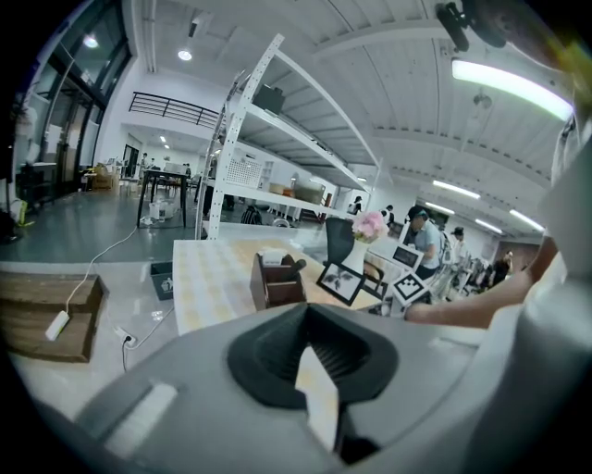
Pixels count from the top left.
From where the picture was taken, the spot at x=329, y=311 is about 9 centimetres away.
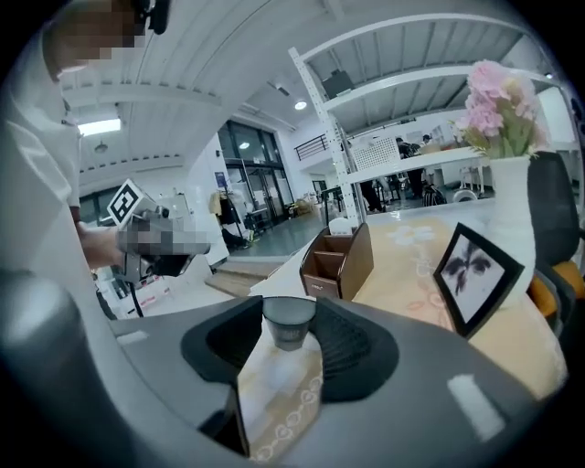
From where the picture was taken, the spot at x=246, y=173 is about 447 centimetres away.
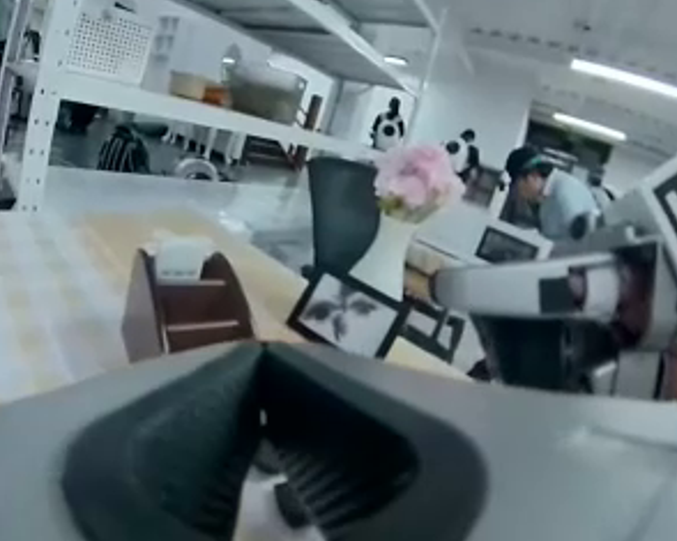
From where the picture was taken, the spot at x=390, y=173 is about 49 centimetres away.
